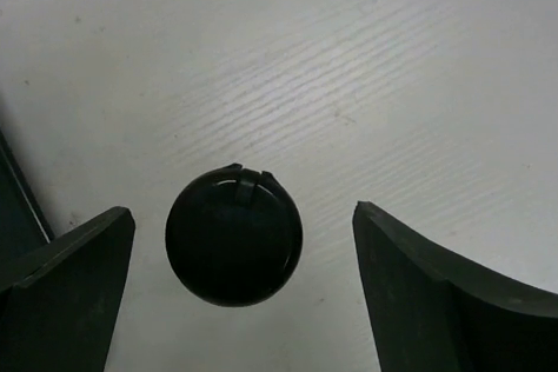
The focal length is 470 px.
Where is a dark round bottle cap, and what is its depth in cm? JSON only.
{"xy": [233, 223], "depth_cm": 13.2}
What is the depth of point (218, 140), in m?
0.242
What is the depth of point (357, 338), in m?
0.230
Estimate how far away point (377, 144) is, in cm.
23.9
